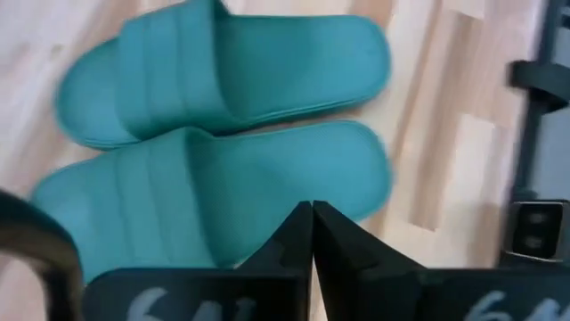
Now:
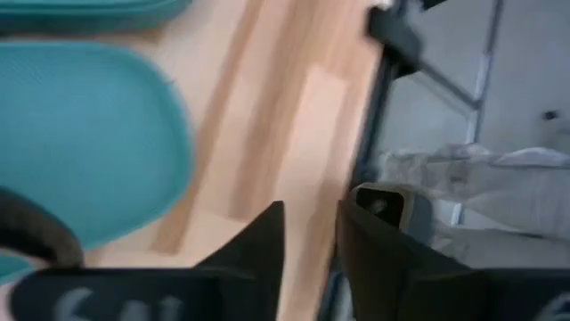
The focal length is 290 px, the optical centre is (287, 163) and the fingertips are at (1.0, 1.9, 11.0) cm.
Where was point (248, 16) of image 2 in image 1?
[413, 87]
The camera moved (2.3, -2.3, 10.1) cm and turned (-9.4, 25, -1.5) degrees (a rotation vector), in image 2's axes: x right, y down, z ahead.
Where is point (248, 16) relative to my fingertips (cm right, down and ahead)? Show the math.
In image 1: (413, 87)
Lens distortion: small, but the parallax is too slight for a reliable depth
Depth by eye ≈ 17.6 cm
Right of the camera = (x − centre x) × depth / focal length = (248 − 287) × 17.6 / 290 = -2.4 cm
Down from the camera = (y − centre y) × depth / focal length = (16 − 163) × 17.6 / 290 = -8.9 cm
From the fingertips = (right, down, depth) − fingertips = (-2.4, -8.9, 17.6) − (1.0, 1.9, 11.0) = (-3.4, -10.8, 6.6) cm
Is that point where the fingertips would close? no
